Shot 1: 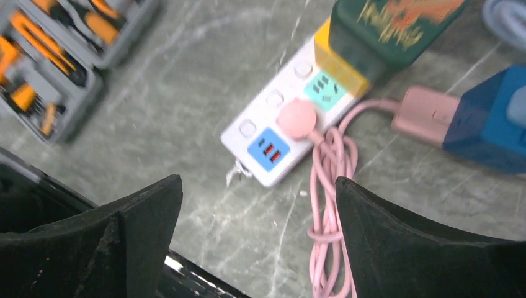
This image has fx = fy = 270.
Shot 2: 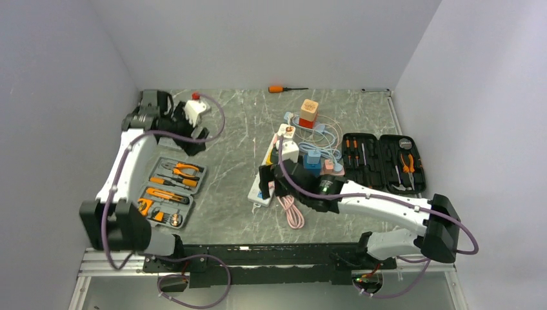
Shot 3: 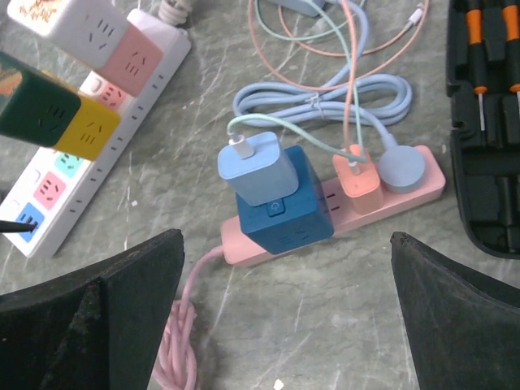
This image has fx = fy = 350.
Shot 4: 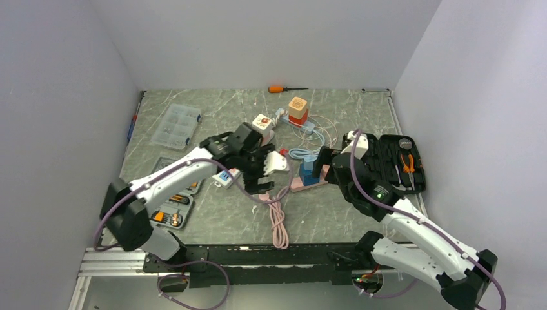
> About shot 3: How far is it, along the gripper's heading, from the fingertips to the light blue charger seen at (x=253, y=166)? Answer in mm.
Approximately 74 millimeters
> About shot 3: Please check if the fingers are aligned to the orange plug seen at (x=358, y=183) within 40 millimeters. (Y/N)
N
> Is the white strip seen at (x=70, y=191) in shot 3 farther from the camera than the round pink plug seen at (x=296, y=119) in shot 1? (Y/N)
Y
